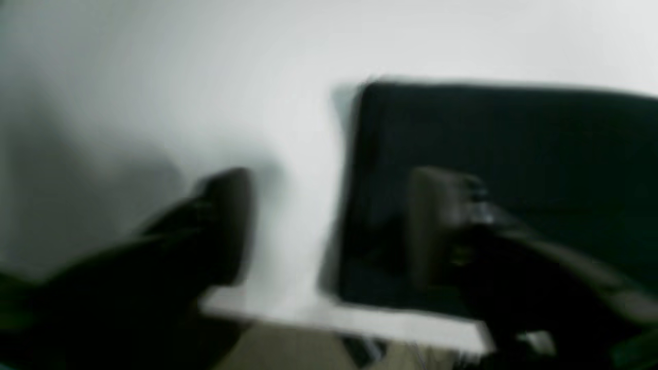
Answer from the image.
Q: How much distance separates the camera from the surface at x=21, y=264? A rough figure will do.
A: approx. 0.25 meters
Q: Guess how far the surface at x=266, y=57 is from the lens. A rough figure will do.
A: approx. 0.22 meters
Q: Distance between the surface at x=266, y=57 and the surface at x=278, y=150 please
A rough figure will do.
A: approx. 0.08 meters
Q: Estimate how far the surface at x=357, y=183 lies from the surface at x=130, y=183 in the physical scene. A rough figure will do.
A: approx. 0.19 meters
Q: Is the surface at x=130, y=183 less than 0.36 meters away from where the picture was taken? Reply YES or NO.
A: YES
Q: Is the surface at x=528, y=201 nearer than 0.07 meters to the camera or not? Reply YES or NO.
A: NO
